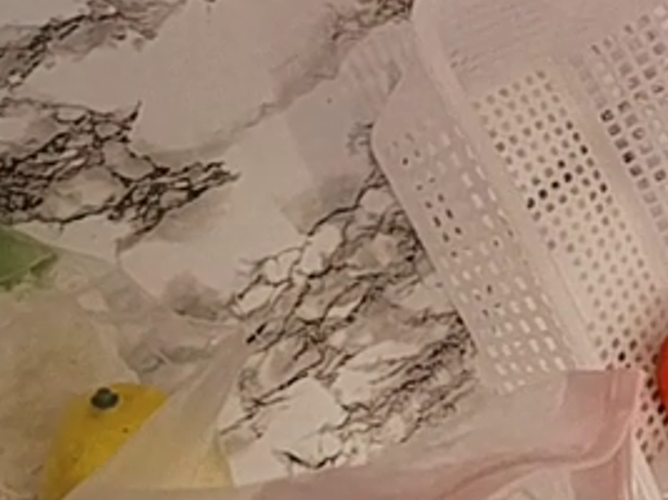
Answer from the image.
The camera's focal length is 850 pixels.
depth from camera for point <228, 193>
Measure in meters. 0.400 m
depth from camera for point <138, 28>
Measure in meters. 0.400 m
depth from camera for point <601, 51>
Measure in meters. 0.551 m
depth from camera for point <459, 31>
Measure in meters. 0.410 m
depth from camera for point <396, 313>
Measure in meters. 0.434 m
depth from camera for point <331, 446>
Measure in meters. 0.391 m
